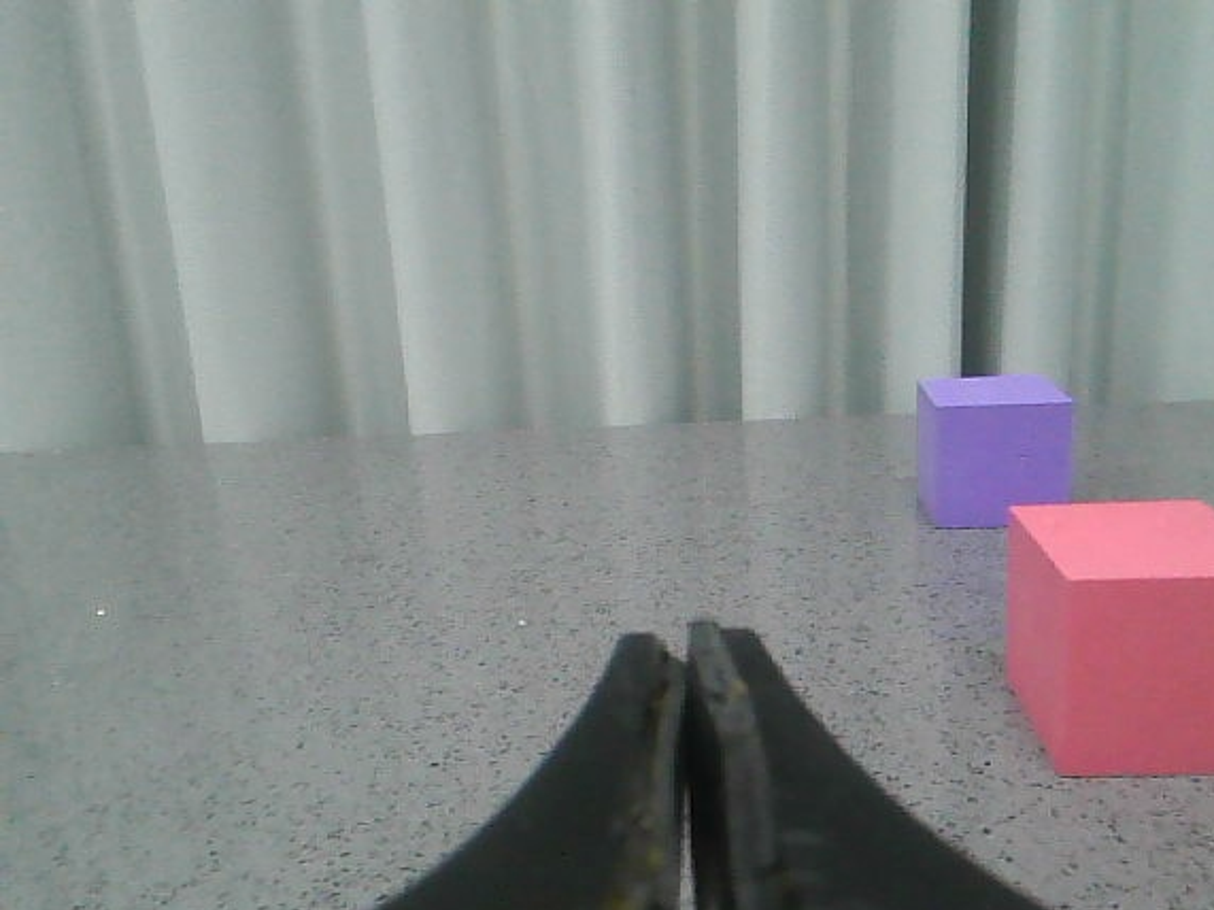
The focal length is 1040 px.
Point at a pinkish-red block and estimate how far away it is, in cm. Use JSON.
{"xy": [1151, 611], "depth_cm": 28.2}
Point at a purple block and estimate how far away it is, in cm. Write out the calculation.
Position in the image: (993, 434)
Opposite edges: (995, 377), (995, 526)
Size in the image = 526 − 377 = 149 px
True size ≈ 7.3 cm
Depth = focal length × true size ÷ size in the image = 1040 × 7.3 ÷ 149 = 51.0 cm
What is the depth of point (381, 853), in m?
0.280
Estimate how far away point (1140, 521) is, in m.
0.318
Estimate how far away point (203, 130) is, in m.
0.674
